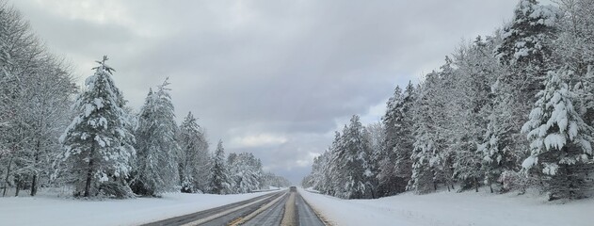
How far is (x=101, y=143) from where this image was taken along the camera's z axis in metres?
25.4

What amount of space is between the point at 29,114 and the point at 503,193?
3177 cm

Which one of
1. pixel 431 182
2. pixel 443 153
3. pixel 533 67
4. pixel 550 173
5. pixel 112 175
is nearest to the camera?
pixel 550 173

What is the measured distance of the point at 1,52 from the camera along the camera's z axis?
21.6 metres

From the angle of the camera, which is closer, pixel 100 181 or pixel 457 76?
pixel 100 181

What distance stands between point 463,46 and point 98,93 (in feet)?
91.5

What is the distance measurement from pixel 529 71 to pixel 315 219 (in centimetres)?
1508

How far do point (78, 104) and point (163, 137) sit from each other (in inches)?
419

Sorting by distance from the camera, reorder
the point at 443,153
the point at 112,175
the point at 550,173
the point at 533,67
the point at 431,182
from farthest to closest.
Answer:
the point at 431,182 → the point at 443,153 → the point at 112,175 → the point at 533,67 → the point at 550,173

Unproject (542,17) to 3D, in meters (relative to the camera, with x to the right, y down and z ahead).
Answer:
(15.12, -5.88, 24.28)

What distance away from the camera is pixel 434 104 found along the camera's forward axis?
36.1m

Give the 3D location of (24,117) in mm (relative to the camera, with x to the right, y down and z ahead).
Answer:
(-17758, 277, 25750)

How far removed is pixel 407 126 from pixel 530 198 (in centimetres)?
2647

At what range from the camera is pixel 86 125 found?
26062mm

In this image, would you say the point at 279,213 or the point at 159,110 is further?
the point at 159,110

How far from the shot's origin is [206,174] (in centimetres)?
7444

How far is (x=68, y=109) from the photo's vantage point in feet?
102

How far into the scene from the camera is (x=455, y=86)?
3300cm

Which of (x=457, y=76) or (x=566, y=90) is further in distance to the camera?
(x=457, y=76)

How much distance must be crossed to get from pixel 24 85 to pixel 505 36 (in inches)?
1270

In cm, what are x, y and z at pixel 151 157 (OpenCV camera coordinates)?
(-1296, 397, 3503)

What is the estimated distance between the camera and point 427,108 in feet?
130

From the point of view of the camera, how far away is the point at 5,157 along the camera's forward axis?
910 inches
